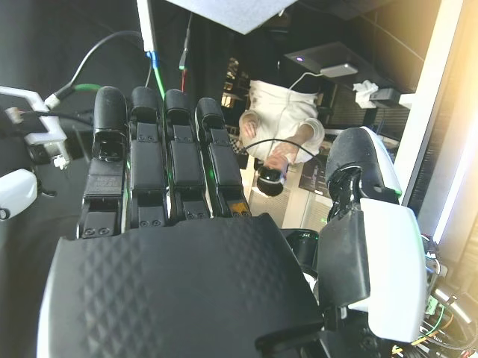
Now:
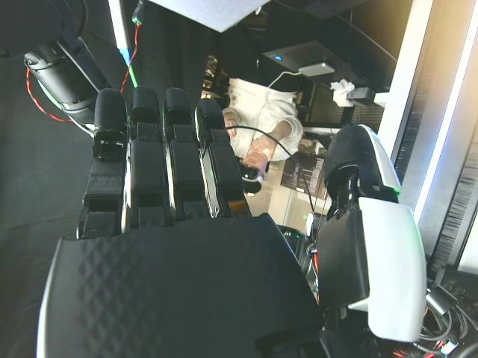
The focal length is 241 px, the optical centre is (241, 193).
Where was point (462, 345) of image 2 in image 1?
out of view
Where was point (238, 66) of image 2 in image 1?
[259, 67]
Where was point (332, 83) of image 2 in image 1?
[355, 85]
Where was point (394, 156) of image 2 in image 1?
[420, 159]
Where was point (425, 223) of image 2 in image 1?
[451, 229]
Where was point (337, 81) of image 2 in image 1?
[360, 82]
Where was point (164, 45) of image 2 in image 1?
[188, 47]
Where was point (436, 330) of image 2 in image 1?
[461, 339]
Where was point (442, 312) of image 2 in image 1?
[468, 321]
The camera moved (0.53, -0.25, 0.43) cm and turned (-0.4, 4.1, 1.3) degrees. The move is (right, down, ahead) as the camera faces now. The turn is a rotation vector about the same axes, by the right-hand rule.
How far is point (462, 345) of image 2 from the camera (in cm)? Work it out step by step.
In image 1: out of view, so can't triangulate
Depth ≈ 25.5 cm
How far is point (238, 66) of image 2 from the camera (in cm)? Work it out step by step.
In image 1: (259, 67)
Lens distortion: small
With the camera's turn undone = (259, 67) rotated by (0.4, -4.1, -1.3) degrees = (239, 65)
Shift in x = 239 - 238 = 1 px, too small to triangulate
Depth ≈ 116.0 cm
